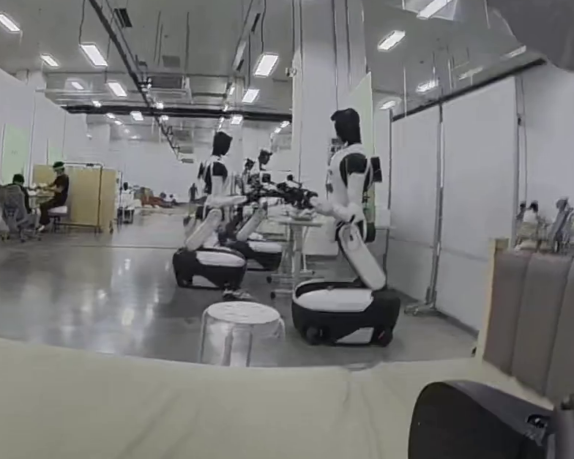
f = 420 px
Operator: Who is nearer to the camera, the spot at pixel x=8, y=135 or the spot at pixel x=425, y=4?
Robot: the spot at pixel x=8, y=135
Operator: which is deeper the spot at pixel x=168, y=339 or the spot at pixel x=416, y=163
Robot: the spot at pixel x=416, y=163
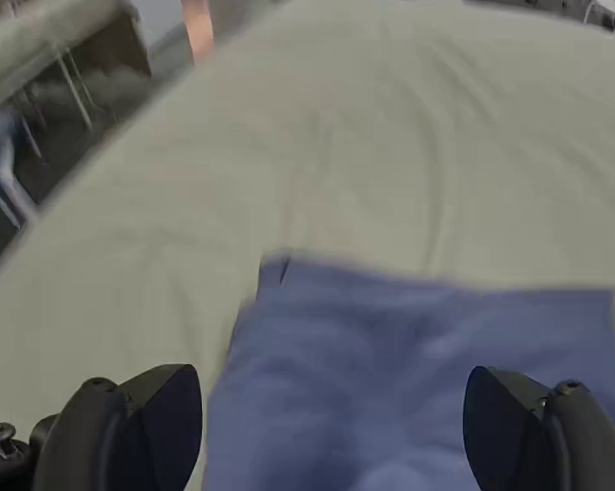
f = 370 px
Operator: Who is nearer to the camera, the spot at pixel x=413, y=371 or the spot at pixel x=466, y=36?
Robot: the spot at pixel x=413, y=371
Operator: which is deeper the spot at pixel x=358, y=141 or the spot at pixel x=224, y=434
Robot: the spot at pixel x=358, y=141
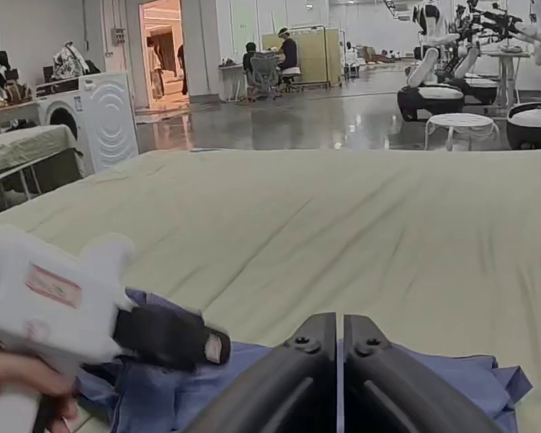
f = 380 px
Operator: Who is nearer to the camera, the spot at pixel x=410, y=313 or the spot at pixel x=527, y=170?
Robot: the spot at pixel x=410, y=313
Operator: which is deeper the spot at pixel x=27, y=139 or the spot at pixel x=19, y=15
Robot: the spot at pixel x=19, y=15
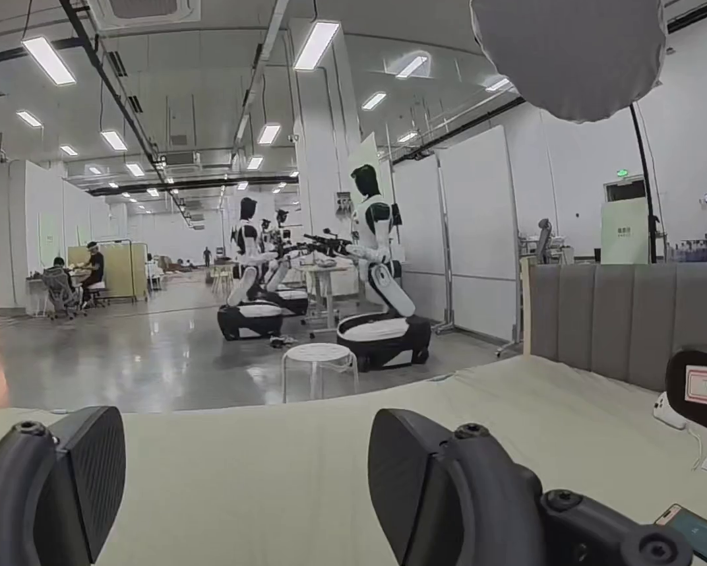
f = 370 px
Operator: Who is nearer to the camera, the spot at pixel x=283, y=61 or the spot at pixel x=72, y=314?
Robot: the spot at pixel x=72, y=314
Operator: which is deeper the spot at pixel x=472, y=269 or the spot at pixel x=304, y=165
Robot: the spot at pixel x=304, y=165
